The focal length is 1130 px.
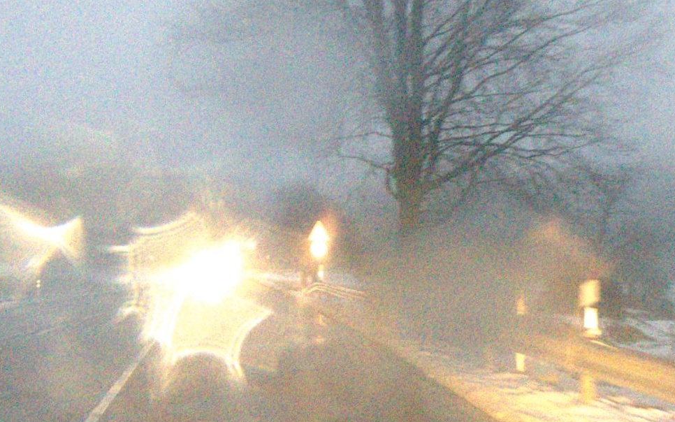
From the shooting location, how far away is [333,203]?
151 feet

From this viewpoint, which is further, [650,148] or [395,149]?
[395,149]

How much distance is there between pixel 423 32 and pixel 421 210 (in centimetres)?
438

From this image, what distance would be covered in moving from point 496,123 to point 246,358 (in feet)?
47.0

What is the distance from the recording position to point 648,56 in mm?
28475

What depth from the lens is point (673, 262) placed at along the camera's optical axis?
1011cm

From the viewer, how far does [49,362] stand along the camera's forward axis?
53.2ft

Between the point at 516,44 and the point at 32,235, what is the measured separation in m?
25.5

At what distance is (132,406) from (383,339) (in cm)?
853

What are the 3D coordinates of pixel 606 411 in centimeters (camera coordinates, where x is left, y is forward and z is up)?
(-236, 987, -168)

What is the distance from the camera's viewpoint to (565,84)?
27.2 meters

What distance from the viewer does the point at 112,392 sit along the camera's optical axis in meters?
12.6

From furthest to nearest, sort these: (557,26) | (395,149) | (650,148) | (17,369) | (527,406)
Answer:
(395,149), (650,148), (557,26), (17,369), (527,406)

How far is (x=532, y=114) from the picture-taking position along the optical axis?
90.6 feet

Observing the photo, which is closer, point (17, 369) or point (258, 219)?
point (17, 369)

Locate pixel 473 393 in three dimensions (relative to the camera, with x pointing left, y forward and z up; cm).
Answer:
(-146, 1211, -187)

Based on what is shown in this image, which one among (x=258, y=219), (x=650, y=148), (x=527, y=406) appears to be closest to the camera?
(x=527, y=406)

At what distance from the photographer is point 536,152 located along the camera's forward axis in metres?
25.8

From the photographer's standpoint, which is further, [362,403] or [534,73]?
[534,73]

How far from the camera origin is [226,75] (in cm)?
2724

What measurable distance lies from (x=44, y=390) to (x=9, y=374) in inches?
73.0

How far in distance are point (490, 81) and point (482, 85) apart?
21 cm

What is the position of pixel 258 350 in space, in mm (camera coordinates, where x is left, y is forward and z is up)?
(1250, 17886, -2114)
